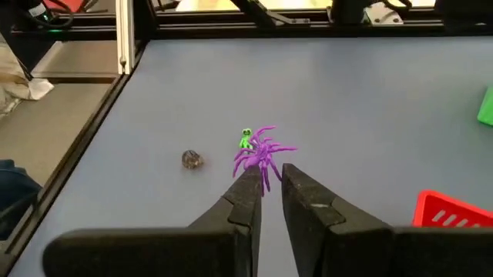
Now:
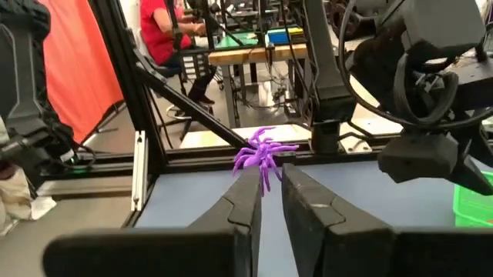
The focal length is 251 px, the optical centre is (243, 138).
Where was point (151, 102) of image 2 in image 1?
out of view
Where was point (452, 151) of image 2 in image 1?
out of view
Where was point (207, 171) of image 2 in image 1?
[205, 39]
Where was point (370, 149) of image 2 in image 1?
[401, 22]
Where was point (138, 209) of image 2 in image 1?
[126, 73]
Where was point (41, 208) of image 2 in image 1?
[40, 89]
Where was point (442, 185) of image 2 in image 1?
[480, 67]
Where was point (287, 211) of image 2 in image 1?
on the gripper
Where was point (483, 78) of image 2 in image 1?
out of view
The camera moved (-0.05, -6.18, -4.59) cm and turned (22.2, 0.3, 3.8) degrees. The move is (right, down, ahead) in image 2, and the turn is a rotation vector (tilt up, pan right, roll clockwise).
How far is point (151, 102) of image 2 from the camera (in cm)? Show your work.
Same point in image 1: out of view, so can't triangulate
Estimated depth ≈ 49.2 cm
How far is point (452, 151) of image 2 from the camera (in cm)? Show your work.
Same point in image 1: out of view, so can't triangulate
Estimated depth ≈ 23.6 cm
